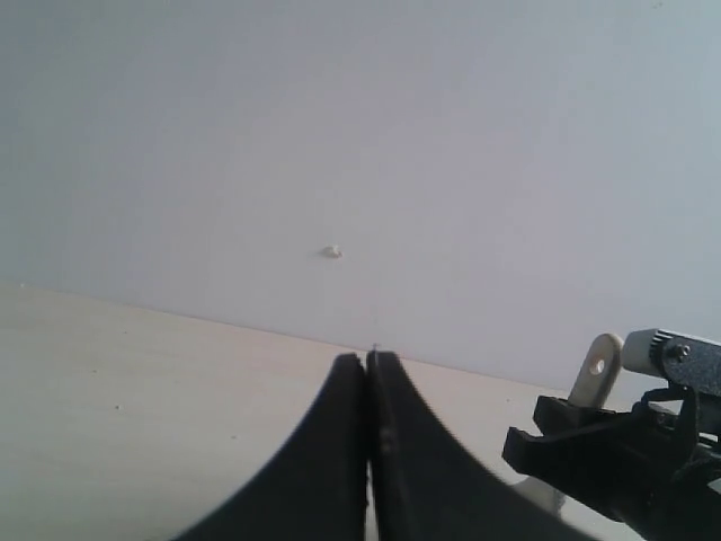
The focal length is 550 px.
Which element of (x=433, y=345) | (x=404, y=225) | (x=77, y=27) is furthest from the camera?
(x=433, y=345)

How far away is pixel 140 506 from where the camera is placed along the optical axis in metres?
0.392

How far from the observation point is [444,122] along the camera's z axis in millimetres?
653

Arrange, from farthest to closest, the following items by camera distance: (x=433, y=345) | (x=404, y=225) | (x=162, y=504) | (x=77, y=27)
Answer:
(x=433, y=345) > (x=404, y=225) > (x=77, y=27) > (x=162, y=504)

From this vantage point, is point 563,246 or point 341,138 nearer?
point 341,138

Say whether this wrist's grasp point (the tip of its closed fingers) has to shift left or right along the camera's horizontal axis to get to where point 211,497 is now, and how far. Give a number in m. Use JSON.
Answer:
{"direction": "left", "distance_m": 0.113}

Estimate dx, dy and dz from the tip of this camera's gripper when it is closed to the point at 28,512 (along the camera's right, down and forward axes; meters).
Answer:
(-0.214, 0.141, 0.240)

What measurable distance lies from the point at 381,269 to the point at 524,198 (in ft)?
0.666

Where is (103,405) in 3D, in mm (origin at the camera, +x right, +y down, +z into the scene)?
(-220, 138, 481)

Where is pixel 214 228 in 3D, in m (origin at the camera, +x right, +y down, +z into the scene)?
(-0.169, -0.019, 0.650)

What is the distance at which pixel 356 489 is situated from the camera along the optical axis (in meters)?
0.070

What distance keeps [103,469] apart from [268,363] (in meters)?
0.240

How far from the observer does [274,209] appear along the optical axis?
655mm

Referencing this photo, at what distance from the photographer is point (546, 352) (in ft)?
2.615

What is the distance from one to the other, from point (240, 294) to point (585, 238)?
0.457 m

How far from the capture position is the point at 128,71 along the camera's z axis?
0.577m

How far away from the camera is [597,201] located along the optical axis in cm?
72.5

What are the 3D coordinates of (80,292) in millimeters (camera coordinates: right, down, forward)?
(-323, 55, 649)

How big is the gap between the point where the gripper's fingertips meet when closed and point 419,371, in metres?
0.641

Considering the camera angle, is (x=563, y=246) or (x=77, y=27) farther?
(x=563, y=246)

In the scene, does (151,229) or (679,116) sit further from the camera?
(679,116)

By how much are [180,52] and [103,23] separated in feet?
0.251

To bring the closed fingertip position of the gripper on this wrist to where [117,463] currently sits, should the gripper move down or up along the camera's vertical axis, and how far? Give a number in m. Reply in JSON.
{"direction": "down", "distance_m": 0.134}

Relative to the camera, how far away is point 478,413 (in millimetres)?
679

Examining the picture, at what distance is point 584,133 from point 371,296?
1.095ft

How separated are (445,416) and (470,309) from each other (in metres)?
0.161

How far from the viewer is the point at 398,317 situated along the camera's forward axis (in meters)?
0.736
